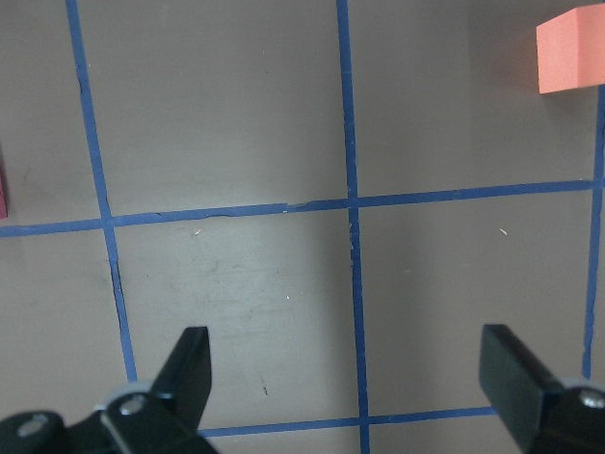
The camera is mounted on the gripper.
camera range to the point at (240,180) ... 43.4 centimeters.
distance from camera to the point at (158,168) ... 43.2 centimeters.
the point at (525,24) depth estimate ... 40.5 centimeters.
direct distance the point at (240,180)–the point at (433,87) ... 20.1 centimeters.
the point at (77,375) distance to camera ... 47.7 centimeters.
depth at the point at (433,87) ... 41.6 centimeters.
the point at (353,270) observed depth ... 45.2 centimeters.
